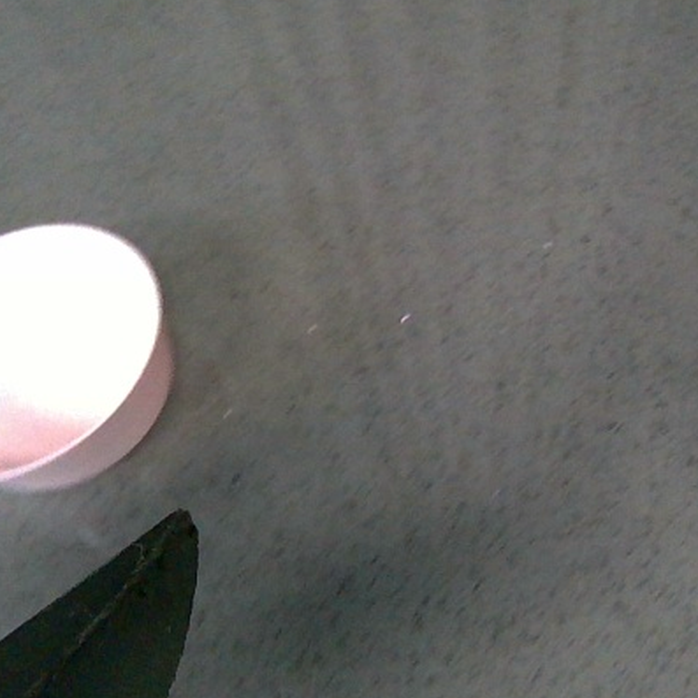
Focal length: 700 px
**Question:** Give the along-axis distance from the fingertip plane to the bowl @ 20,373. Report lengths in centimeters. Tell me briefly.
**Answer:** 19.0 cm along the approach axis.

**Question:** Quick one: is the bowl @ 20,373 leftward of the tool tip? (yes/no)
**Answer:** yes

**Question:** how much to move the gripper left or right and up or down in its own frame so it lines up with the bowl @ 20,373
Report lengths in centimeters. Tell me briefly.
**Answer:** Shift 19.0 cm to the left and 8.4 cm down.

